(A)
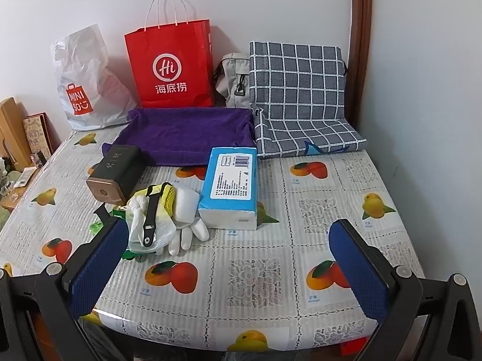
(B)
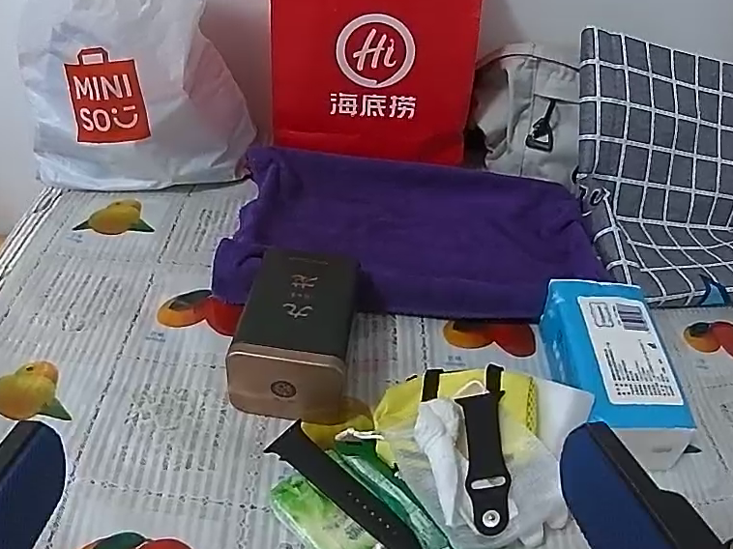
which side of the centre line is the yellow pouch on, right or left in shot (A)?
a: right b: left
b
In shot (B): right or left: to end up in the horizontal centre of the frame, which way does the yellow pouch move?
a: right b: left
b
